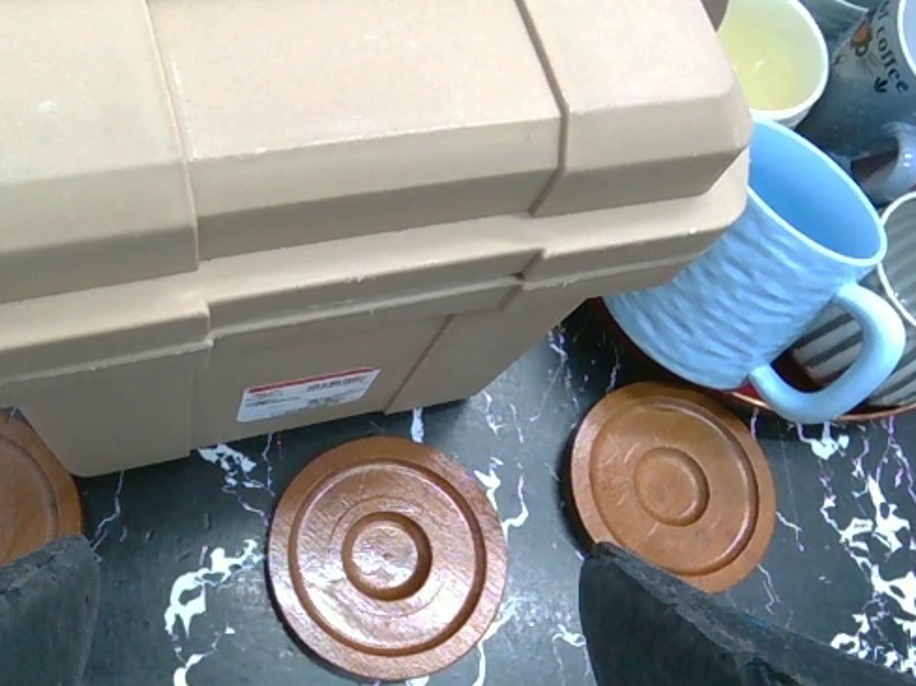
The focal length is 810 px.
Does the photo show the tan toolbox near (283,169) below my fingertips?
no
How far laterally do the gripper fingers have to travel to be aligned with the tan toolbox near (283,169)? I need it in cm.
1.2 centimetres to the left
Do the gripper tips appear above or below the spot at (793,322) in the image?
below
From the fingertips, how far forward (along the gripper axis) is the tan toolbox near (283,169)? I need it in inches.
3.1 inches
